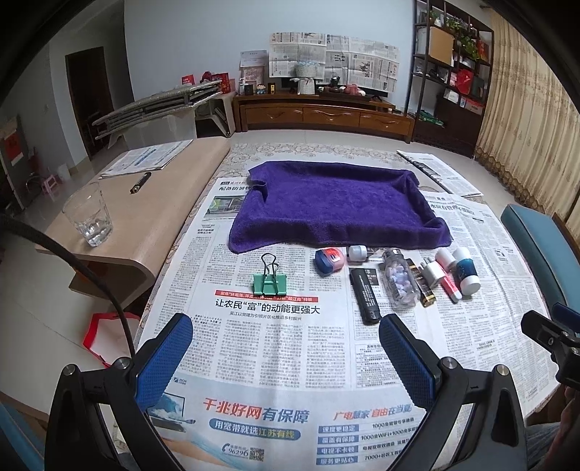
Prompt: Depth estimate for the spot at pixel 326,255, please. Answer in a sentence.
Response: The distance between the lens and the spot at pixel 326,255 is 30.1 cm.

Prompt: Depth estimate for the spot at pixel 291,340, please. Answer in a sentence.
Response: The distance between the lens and the spot at pixel 291,340 is 24.3 cm.

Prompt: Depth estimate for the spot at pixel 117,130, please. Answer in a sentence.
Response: The distance between the lens and the spot at pixel 117,130 is 105.4 cm.

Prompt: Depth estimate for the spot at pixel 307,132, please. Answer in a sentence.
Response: The distance between the lens and the spot at pixel 307,132 is 192.9 cm.

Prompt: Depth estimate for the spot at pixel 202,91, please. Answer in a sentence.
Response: The distance between the lens and the spot at pixel 202,91 is 116.0 cm.

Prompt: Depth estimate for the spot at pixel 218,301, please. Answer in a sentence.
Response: The distance between the lens and the spot at pixel 218,301 is 27.6 cm.

